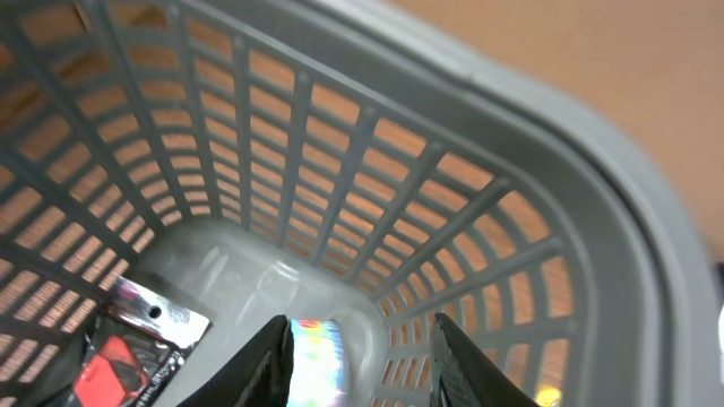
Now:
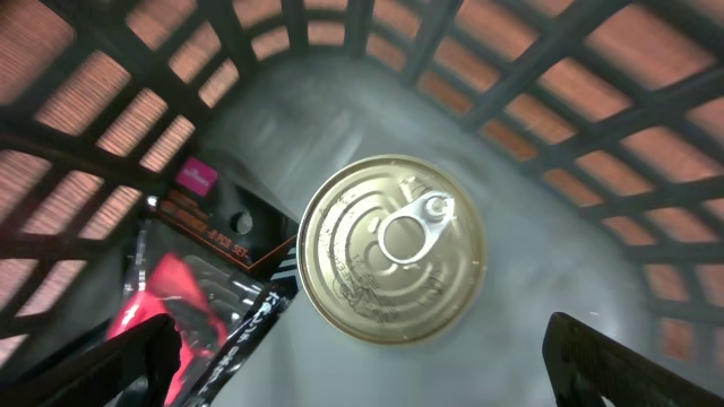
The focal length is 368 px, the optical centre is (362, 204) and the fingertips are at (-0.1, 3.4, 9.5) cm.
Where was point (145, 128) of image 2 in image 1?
[100, 266]
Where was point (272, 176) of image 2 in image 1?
[176, 283]
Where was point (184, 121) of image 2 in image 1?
[124, 262]
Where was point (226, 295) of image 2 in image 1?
[148, 356]
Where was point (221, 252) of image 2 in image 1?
[145, 330]
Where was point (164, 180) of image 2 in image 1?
[110, 293]
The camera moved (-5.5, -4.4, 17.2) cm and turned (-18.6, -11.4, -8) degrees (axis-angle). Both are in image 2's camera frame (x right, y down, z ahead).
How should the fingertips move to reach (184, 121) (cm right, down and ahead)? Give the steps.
In image 1: (124, 262)
Lens distortion: small, but the parallax is too slight for a reliable depth
Estimated depth ~ 15.2 cm
Right of the camera = (x - centre x) * depth / focal length = (184 - 362) * 15.2 / 368 = -7.4 cm
Down from the camera = (y - centre y) * depth / focal length = (121 - 204) * 15.2 / 368 = -3.4 cm
From the fingertips = (right, down, depth) - fingertips = (-7.4, -3.4, 15.2) - (-0.1, 3.4, 9.5) = (-7.3, -6.8, 5.7) cm
Would the fingertips close on that exact spot? no
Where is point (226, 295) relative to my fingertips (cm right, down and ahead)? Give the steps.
In image 1: (148, 356)
Lens distortion: small
Corrected for the turn = (148, 356) rotated by (18.6, 11.4, 8) degrees = (238, 200)
Parallax in y = 200 - 295 = -95 px
Pixels from centre = 200 - 204 = -4 px
Depth = (focal length * move down - pixels from centre * move ahead) / parallax = (368 * (-4.4) - (-4) * 17.2) / (-95) = (-1619.2 - (-68.8)) / (-95) = -1550.4 / (-95) = 16.3 cm
Right of the camera = (x - centre x) * depth / focal length = (226 - 362) * 16.3 / 368 = -6.0 cm
Down from the camera = (y - centre y) * depth / focal length = (295 - 204) * 16.3 / 368 = 4.0 cm
From the fingertips = (right, down, depth) - fingertips = (-6.0, 4.0, 16.3) - (-0.1, 3.4, 9.5) = (-5.9, 0.6, 6.8) cm
Would the fingertips close on that exact spot? no
